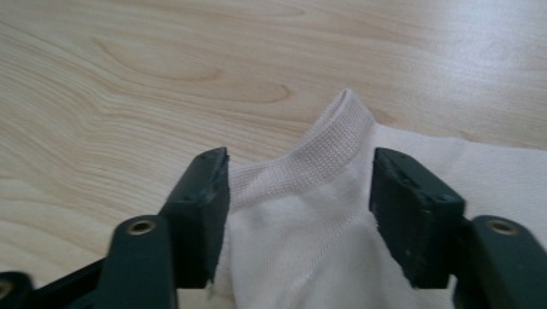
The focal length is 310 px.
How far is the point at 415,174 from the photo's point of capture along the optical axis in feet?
0.258

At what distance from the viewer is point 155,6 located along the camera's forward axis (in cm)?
21.2

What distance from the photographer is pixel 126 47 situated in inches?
7.56

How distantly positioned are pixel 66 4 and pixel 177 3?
0.089 meters

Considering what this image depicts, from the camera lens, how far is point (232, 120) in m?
0.152

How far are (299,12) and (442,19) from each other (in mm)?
81

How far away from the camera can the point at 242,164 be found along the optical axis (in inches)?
5.43

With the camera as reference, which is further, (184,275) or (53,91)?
(53,91)

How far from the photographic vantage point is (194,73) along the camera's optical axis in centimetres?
17.2

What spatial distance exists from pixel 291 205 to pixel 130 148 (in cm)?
8.4

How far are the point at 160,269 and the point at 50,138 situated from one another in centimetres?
14.5

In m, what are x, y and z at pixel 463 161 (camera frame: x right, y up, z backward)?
(0.078, -0.003, -0.126)

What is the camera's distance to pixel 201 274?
0.074 m

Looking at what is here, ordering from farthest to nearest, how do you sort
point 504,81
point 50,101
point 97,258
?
point 50,101
point 504,81
point 97,258

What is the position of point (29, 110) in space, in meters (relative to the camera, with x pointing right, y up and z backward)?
(-0.137, 0.025, -0.174)

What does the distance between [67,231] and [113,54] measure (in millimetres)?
111

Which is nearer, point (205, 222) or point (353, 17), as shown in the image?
point (205, 222)

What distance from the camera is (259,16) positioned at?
0.630ft

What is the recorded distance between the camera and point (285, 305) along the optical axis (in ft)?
0.350

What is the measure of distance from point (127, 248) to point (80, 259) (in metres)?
0.085

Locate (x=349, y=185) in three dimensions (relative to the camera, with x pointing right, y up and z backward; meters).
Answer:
(0.031, -0.013, -0.125)

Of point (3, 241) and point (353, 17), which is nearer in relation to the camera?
point (3, 241)

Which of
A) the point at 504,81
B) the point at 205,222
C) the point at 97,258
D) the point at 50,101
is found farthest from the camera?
the point at 50,101
